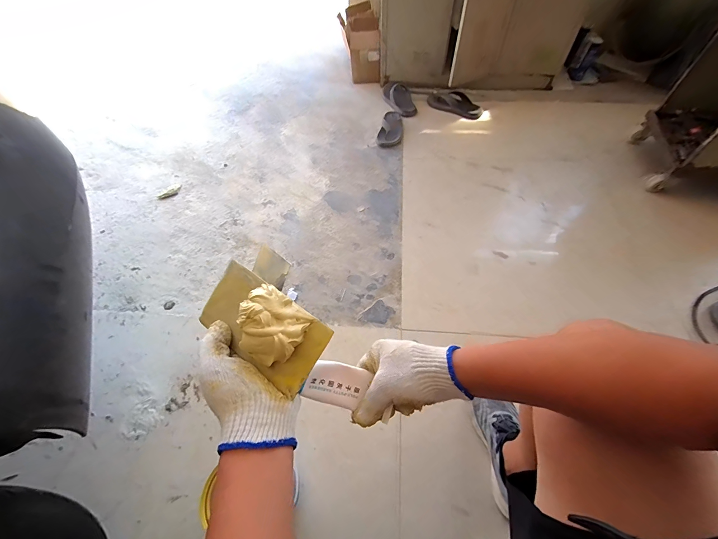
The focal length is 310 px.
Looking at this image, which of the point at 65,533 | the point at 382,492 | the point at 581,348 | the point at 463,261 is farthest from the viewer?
the point at 463,261

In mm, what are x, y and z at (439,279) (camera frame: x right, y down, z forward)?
(268, 35, 1047)

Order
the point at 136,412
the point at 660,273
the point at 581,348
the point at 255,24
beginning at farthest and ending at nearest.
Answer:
the point at 255,24
the point at 660,273
the point at 136,412
the point at 581,348

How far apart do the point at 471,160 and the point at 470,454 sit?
1.21 m

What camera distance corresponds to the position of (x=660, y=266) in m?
1.25

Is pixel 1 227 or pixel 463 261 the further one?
pixel 463 261

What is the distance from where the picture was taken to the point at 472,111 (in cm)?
154.3

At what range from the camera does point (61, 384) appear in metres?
0.50

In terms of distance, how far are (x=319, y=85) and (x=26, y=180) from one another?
1535 mm

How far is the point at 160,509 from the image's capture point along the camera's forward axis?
0.72 metres

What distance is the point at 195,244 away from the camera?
1154mm

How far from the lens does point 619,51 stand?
166.0 cm

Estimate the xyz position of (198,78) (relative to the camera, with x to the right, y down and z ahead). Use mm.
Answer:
(-1031, -1225, 2014)

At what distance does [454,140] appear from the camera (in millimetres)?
1446

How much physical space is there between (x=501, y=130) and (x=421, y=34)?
1.918 ft

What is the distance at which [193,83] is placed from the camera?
2.03m

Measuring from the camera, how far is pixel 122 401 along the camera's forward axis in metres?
0.84

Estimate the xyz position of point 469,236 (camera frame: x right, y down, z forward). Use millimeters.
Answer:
(405, -119, 1146)

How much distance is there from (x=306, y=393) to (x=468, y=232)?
96.5cm

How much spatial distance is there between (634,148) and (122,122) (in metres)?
2.44

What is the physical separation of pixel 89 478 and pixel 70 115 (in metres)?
1.94

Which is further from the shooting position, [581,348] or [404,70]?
[404,70]

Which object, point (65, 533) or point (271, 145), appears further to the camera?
point (271, 145)
